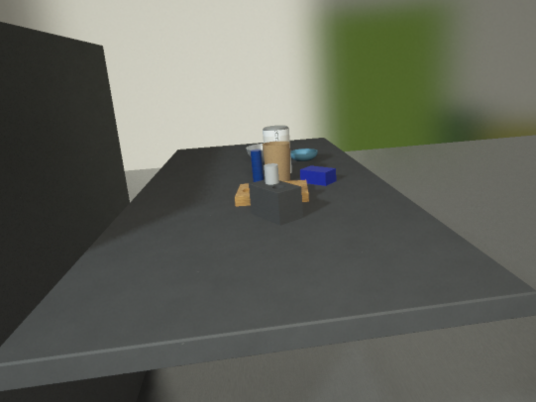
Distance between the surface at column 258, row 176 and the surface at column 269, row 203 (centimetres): 27.5 cm
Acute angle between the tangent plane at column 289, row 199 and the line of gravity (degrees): 0 degrees
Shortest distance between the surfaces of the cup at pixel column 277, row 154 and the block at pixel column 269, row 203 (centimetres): 15.5 cm
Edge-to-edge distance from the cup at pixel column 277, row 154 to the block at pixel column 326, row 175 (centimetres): 2.6 cm
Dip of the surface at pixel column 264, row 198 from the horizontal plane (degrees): 90 degrees
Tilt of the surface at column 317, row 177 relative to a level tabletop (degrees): 89 degrees
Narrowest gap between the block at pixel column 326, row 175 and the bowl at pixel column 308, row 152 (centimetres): 17.7 cm
